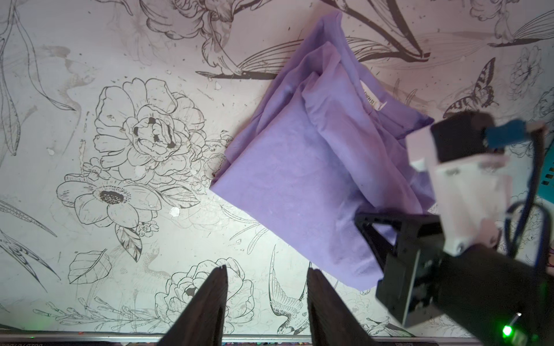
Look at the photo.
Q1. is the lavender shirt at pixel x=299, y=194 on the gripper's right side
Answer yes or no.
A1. Yes.

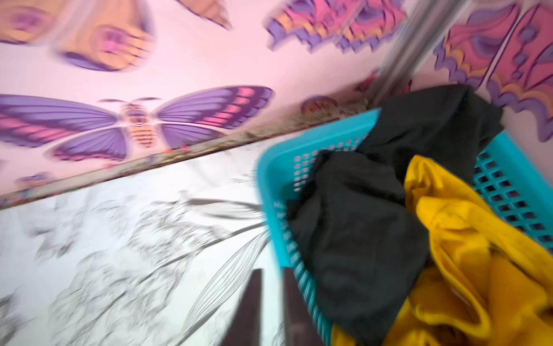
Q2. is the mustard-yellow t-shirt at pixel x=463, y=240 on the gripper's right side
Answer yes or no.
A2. Yes.

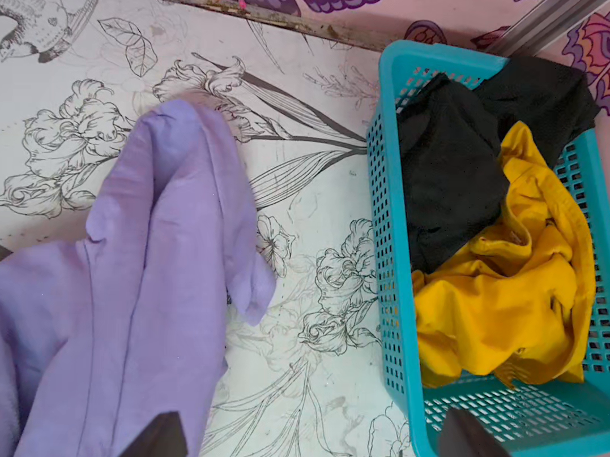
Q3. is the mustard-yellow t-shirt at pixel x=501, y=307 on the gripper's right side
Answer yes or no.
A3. Yes.

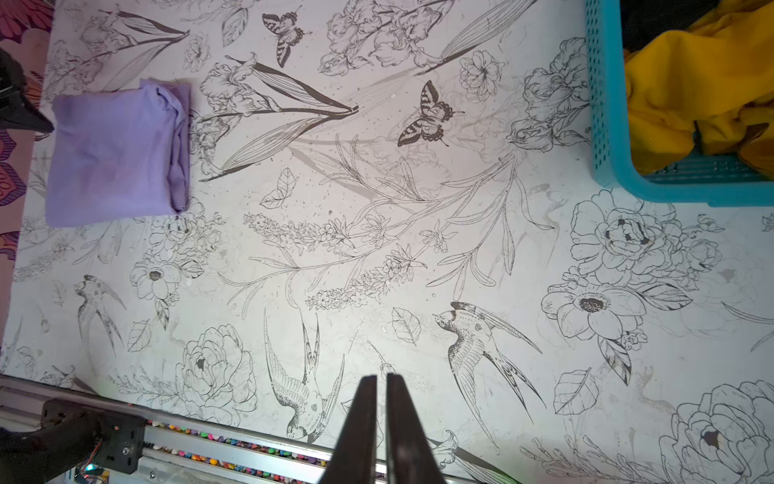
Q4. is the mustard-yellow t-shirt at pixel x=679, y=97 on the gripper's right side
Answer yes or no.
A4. Yes.

